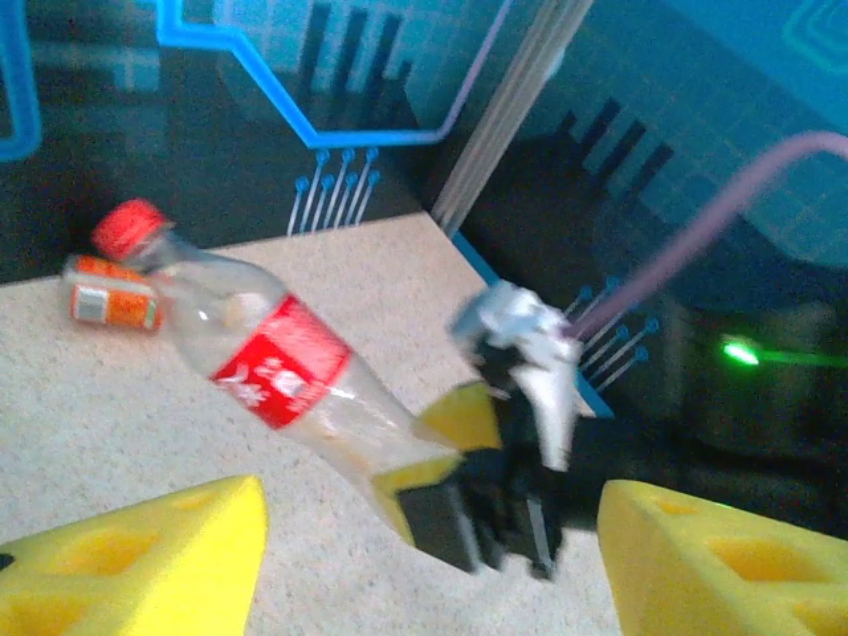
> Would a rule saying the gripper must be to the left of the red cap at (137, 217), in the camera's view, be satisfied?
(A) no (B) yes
A
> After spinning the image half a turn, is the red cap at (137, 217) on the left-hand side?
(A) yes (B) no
B
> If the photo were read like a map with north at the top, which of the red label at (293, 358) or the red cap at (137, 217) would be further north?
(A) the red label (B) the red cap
B
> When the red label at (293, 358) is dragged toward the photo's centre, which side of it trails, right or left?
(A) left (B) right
A
